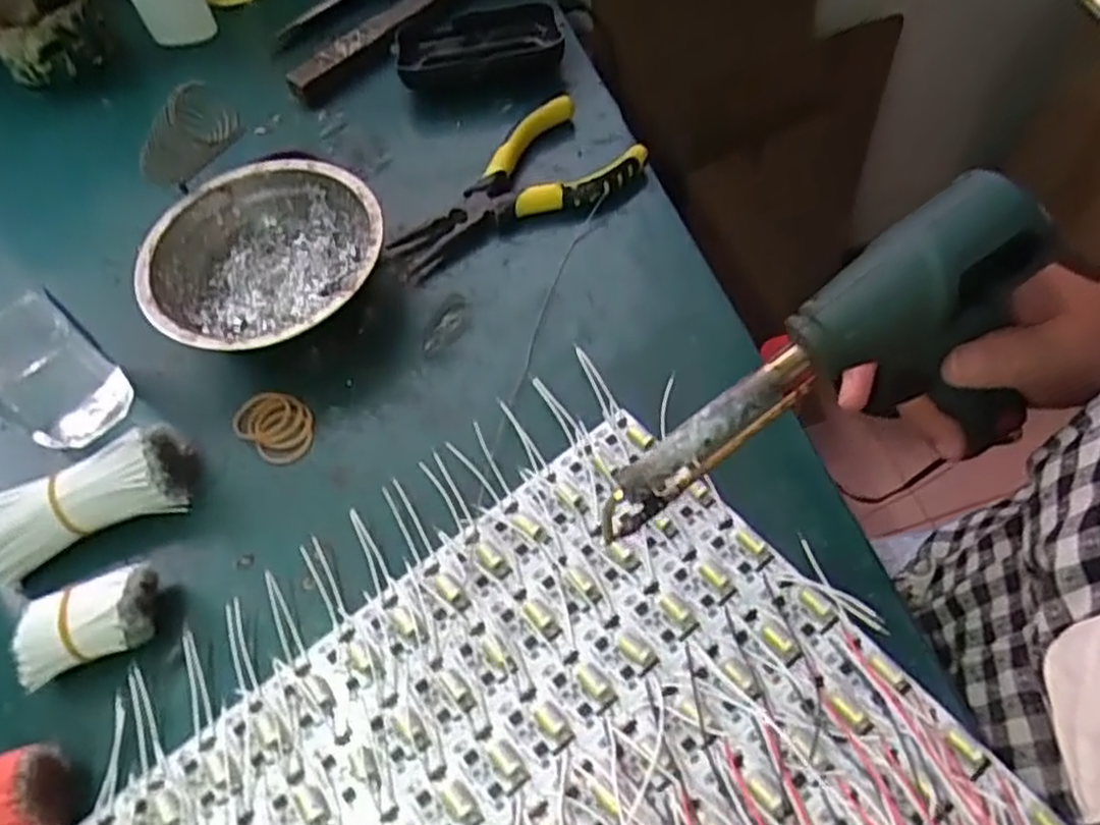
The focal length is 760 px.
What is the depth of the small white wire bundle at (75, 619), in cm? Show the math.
Edge pixels: (11, 652), (158, 590)
Actual size ≈ 6.7 cm
Size in pixels = √((158 − 11)² + (652 − 590)²) = 160 px
Depth = focal length × actual size ÷ size in pixels = 760 × 6.7 ÷ 160 = 31.8 cm
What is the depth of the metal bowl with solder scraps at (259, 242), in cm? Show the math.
Edge pixels: (138, 254), (380, 254)
Actual size ≈ 13.2 cm
Size in pixels = 380 − 138 = 242 px
Depth = focal length × actual size ÷ size in pixels = 760 × 13.2 ÷ 242 = 41.5 cm
